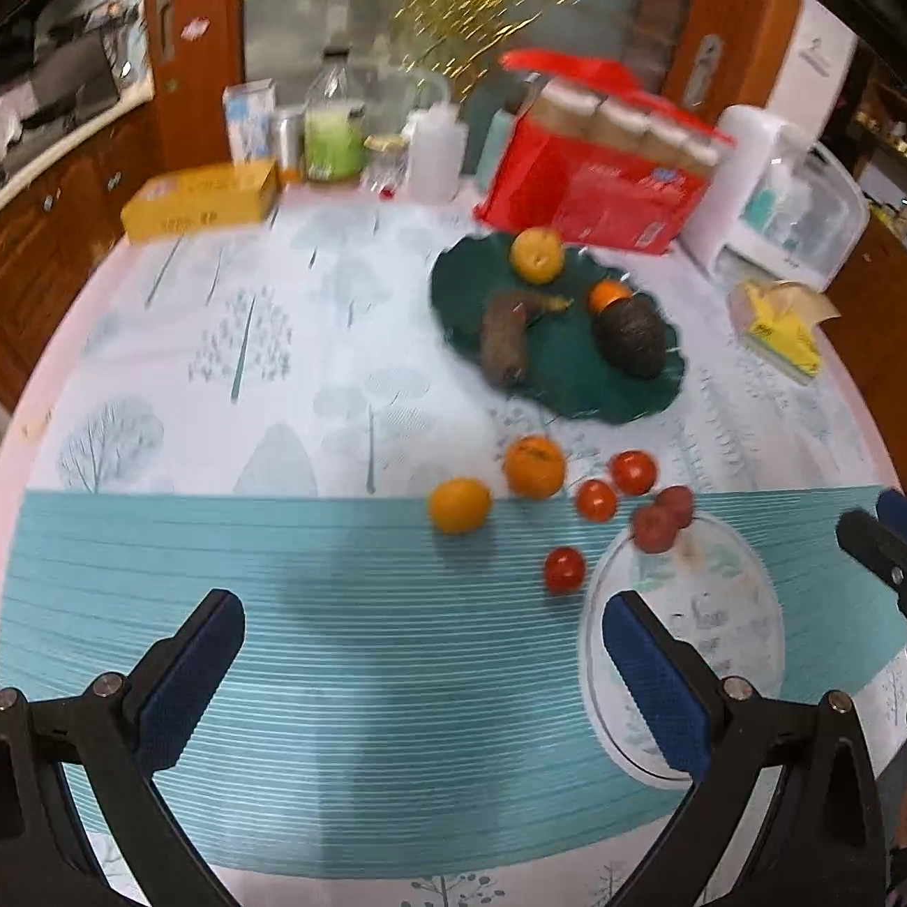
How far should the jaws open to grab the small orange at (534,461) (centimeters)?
3.7cm

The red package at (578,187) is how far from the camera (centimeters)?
35.4cm

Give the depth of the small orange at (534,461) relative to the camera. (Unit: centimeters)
24.5cm

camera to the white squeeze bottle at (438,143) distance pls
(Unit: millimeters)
383mm

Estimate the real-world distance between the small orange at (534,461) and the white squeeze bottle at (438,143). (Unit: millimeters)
395mm

